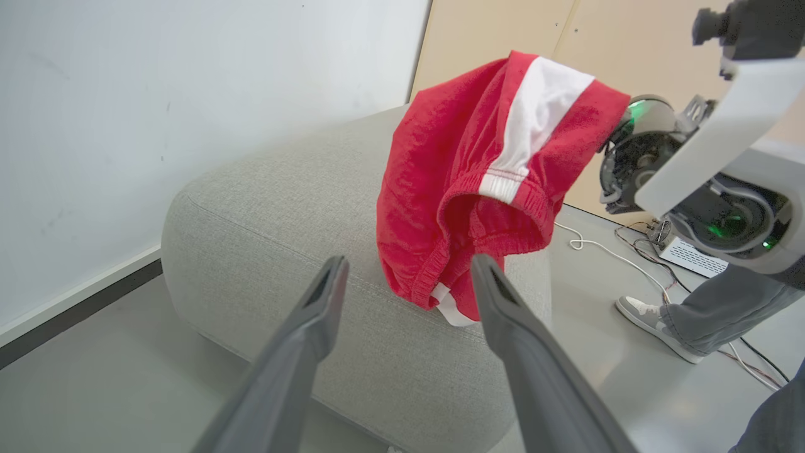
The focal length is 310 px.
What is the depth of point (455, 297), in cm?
28.4
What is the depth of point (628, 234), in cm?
147.6
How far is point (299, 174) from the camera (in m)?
0.45
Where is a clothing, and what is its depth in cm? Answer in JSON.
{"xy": [501, 133], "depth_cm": 18.3}
